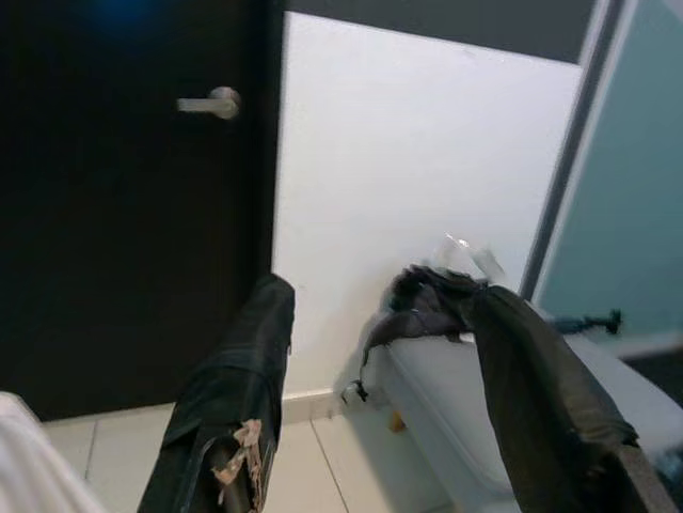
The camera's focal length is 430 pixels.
farther from camera: the point at <228, 82> than the point at <598, 18>? Answer: No
please estimate depth for the point at <394, 99>
Answer in cm. Number only. Answer: 92.4
What's the distance from my viewpoint to the point at <248, 122>, in cm? Number only. Answer: 91.5
How far back from the lens is the point at <274, 268>, in cm? Number only. Answer: 99.4
what is distance of the point at <388, 345> to the camera
Answer in cm. Number only. Answer: 100.9
What's the distance to the point at <315, 110> from the camera position, in cm? Number only. Answer: 88.5
